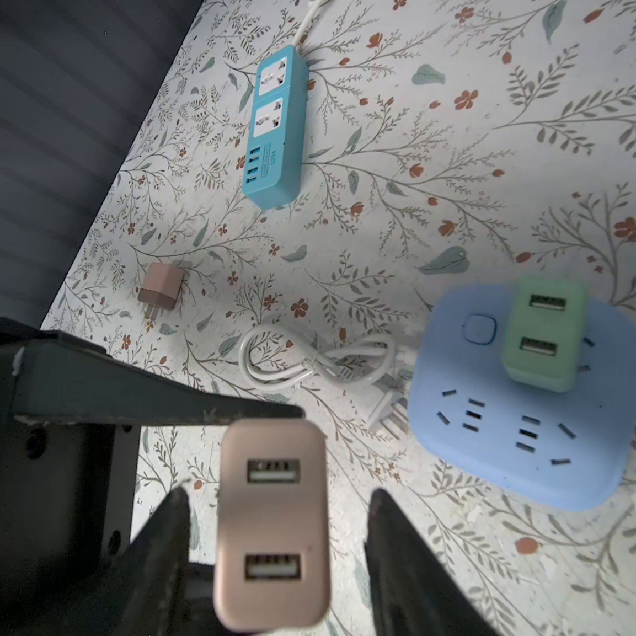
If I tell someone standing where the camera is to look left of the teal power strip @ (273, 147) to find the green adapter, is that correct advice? no
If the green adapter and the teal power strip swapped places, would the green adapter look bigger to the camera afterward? no
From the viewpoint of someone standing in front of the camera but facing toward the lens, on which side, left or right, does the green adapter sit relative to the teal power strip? left
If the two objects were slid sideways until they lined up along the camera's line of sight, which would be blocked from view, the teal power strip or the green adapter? the teal power strip
